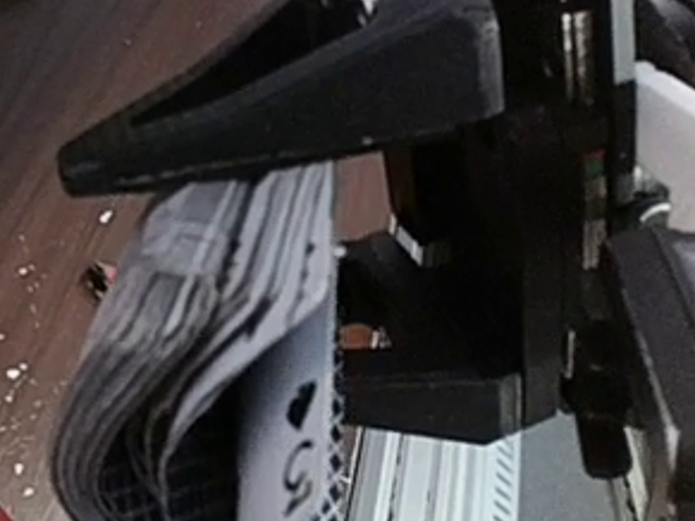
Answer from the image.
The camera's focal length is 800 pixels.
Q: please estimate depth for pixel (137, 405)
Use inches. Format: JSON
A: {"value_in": 3.8}
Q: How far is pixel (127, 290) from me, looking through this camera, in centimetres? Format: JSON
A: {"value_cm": 10.2}
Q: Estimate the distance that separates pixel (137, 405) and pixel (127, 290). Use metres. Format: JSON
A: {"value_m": 0.015}
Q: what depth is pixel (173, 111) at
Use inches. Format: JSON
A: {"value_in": 5.8}
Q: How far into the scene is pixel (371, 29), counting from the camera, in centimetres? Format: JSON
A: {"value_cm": 12.6}
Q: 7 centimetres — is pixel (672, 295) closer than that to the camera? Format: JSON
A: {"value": false}
